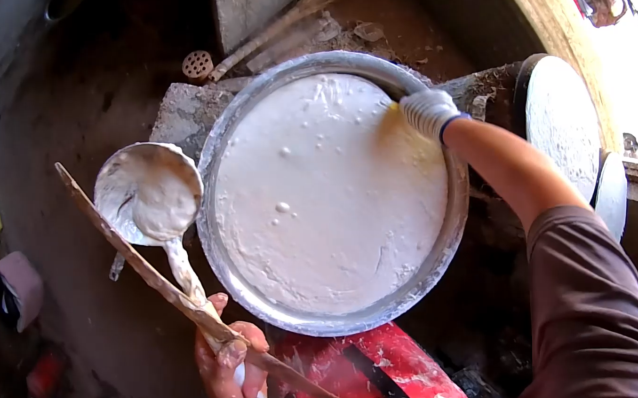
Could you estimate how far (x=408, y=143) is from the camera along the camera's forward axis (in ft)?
1.75

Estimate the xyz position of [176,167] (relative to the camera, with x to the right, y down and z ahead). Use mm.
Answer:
(-114, -27, 210)

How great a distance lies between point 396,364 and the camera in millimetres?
472

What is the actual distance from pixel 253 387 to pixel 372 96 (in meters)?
0.49

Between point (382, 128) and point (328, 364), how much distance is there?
49.0 cm

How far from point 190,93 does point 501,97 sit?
0.69 metres

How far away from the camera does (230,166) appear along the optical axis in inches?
18.38

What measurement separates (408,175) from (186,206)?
1.426 feet

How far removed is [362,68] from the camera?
18.77 inches

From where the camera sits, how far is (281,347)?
0.65 meters

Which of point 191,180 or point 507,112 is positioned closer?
point 191,180

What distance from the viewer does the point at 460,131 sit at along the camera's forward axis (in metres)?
0.34

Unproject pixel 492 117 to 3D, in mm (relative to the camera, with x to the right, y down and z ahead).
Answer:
(337, -175, 486)

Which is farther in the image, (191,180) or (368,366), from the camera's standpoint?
(368,366)

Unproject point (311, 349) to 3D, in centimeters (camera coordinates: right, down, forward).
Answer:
(-2.6, 34.1, 59.3)

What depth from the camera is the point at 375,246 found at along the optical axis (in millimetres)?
551

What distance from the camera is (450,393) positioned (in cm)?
37.3

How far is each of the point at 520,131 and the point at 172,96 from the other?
2.510 feet

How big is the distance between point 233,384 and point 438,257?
0.49m

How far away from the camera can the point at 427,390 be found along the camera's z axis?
1.241ft
